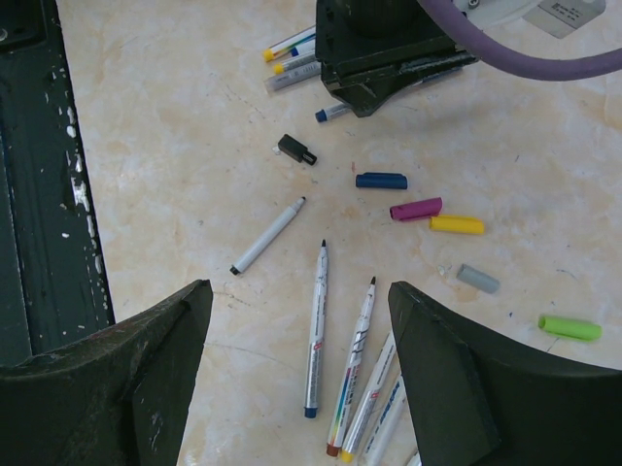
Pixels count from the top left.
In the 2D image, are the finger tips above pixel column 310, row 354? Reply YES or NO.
YES
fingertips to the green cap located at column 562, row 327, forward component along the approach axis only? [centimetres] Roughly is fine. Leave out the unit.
5
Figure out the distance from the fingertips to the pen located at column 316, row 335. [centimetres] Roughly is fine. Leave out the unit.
15
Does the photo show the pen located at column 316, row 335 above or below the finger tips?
below
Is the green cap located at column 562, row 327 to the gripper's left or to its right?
right
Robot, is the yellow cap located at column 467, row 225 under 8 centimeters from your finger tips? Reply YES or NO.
NO
